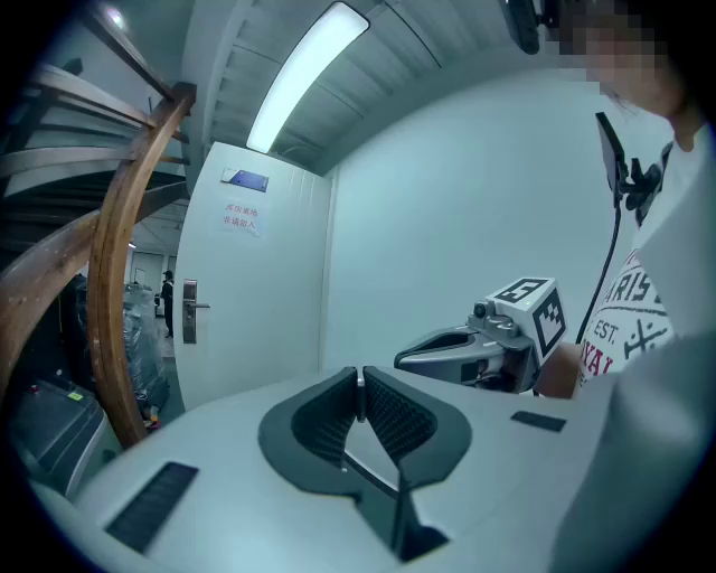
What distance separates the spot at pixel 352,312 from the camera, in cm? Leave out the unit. 97.7
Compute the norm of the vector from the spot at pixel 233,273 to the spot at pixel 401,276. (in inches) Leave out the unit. 36.5
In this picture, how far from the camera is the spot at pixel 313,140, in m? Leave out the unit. 1.351
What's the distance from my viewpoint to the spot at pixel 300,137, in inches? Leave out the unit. 50.9
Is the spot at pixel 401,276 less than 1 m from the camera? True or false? true
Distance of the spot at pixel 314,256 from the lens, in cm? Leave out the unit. 118.2
